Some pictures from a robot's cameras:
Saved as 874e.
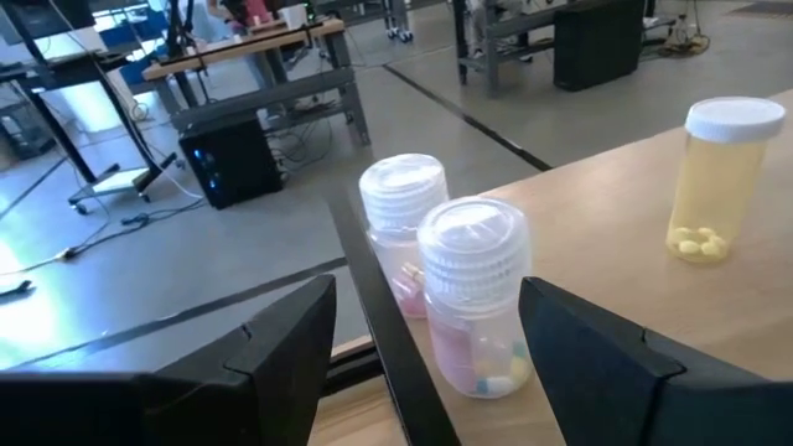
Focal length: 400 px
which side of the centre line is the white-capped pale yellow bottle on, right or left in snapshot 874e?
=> right
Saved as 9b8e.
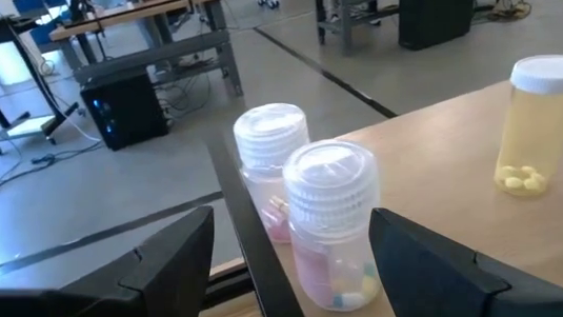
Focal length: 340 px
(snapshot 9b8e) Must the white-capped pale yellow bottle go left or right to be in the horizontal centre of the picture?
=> left
